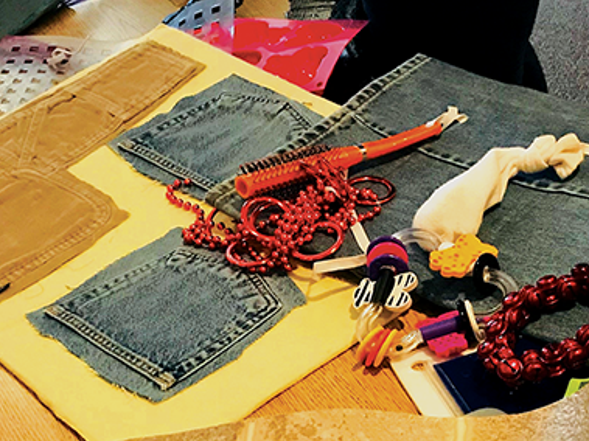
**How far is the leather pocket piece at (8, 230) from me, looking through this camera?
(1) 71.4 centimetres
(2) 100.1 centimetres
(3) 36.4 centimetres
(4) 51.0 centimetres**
(2) 100.1 centimetres

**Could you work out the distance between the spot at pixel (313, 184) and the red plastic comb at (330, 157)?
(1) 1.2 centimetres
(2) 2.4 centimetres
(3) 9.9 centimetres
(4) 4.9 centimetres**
(2) 2.4 centimetres

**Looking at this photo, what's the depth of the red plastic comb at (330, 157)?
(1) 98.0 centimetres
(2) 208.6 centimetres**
(1) 98.0 centimetres

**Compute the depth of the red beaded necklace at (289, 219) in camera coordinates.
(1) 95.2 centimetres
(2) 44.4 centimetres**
(1) 95.2 centimetres

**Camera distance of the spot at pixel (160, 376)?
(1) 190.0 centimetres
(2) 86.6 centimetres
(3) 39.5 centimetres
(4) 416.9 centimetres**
(2) 86.6 centimetres

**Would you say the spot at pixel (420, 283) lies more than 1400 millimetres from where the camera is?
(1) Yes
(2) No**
(2) No

